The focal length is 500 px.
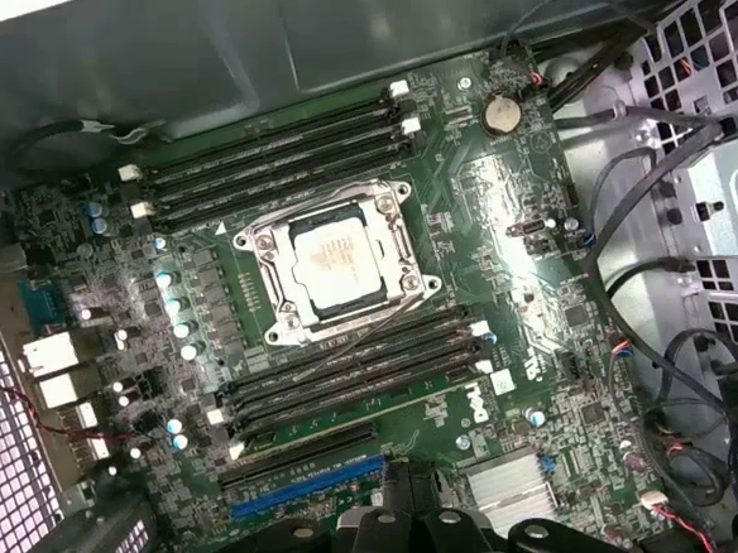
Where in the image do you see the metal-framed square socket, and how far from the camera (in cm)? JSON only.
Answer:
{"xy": [269, 249], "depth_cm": 27.5}

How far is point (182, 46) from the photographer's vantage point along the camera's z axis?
0.187 metres

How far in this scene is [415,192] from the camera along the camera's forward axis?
0.269 m

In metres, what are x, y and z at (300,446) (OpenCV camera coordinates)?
(-0.038, 0.095, 0.278)

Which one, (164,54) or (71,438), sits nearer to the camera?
(164,54)

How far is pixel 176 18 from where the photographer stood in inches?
6.66

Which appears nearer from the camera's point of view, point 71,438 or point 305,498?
point 71,438

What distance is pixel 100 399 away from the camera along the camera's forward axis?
26.6cm

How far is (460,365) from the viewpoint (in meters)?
0.281

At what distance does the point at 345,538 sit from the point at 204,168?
0.212m

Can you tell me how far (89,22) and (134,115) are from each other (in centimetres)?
7.6

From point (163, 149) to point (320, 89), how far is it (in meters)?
0.085

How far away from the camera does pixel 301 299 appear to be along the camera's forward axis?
25.5cm

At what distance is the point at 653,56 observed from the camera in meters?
0.274

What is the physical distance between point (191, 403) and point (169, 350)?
1.24 inches

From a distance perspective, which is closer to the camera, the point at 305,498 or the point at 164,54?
the point at 164,54

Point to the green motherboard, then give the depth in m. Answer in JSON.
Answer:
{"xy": [482, 217], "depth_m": 0.272}

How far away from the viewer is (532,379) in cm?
29.0

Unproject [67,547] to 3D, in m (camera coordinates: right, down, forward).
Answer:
(-0.138, 0.124, 0.227)
